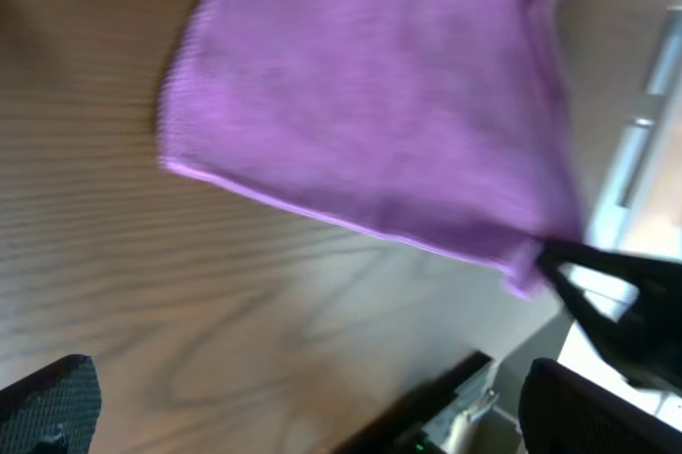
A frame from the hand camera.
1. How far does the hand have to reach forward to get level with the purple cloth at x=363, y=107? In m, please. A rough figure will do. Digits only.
0.19
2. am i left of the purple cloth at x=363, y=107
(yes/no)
Yes
